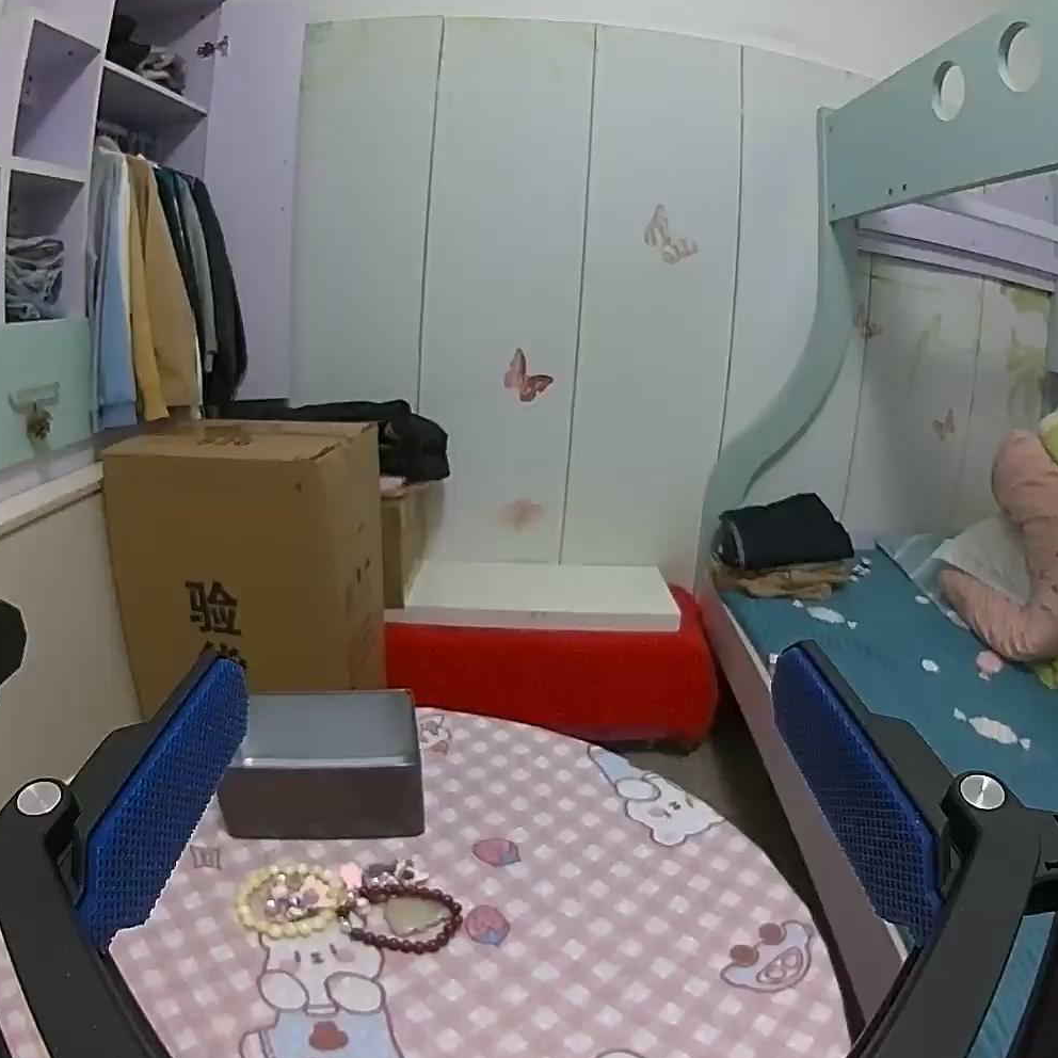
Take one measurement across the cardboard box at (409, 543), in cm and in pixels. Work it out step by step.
True span: about 24.8 cm
Endpoints: (409, 485), (409, 588)
Apparent span = 588 - 485 = 103 px
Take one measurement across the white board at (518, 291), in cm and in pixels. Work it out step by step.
True span: about 39.2 cm
Endpoints: (425, 285), (578, 296)
Apparent span = sqrt((578 - 425)^2 + (296 - 285)^2) = 153 px
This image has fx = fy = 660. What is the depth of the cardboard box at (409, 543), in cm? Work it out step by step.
Distance = focal length * true span / apparent span = 660 * 24.8 / 103 = 158.9 cm
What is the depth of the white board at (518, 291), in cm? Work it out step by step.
Distance = focal length * true span / apparent span = 660 * 39.2 / 153 = 169.1 cm
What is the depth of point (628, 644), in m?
1.45
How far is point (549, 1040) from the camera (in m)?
0.25
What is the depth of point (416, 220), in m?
1.60
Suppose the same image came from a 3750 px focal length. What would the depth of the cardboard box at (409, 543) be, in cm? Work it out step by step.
Distance = focal length * true span / apparent span = 3750 * 24.8 / 103 = 902.9 cm
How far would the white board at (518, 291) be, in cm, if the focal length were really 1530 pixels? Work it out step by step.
Distance = focal length * true span / apparent span = 1530 * 39.2 / 153 = 392.0 cm
